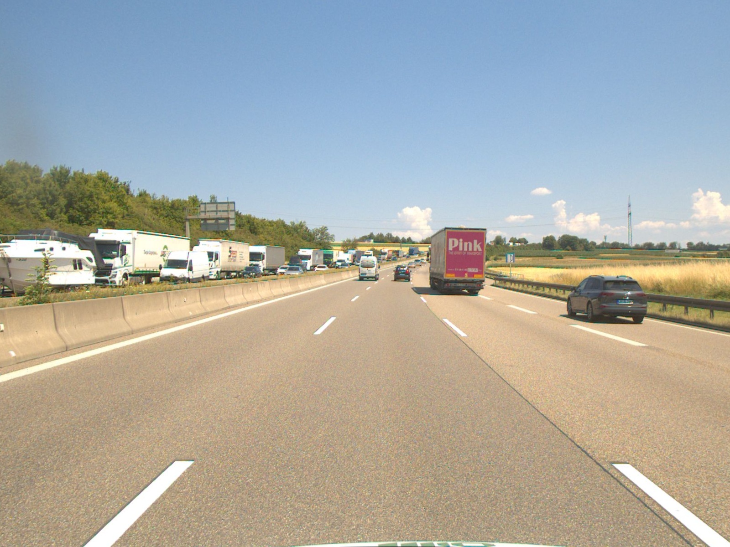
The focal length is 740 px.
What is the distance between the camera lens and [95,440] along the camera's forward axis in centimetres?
658

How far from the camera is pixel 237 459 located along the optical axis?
5.94 m

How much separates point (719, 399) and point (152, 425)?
669 cm

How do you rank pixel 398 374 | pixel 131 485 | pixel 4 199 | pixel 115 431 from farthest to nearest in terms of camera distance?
pixel 4 199 → pixel 398 374 → pixel 115 431 → pixel 131 485

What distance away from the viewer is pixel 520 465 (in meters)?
5.85

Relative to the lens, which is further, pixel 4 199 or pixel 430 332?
pixel 4 199

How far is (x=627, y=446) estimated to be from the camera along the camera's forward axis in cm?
650

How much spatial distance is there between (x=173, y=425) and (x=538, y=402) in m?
4.18

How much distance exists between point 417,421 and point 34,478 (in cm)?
366

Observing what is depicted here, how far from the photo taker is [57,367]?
11301mm

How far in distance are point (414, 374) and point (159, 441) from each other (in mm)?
5051

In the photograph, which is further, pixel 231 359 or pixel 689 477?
pixel 231 359

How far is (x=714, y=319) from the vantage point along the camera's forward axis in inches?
873

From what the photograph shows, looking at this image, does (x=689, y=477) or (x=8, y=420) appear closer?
(x=689, y=477)

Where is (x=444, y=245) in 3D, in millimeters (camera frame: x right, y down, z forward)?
(4804, -1571, 44153)

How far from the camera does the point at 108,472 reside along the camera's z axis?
18.7 feet

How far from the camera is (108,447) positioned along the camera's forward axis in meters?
6.36

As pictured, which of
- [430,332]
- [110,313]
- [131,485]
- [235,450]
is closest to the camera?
[131,485]

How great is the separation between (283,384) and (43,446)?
373cm

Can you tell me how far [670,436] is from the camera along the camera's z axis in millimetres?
6899

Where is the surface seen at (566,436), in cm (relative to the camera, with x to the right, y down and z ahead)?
(191, 147, 690)

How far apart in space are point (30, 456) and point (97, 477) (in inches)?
40.0

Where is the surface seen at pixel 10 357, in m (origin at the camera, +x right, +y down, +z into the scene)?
(-5.39, 1.21, 11.47)
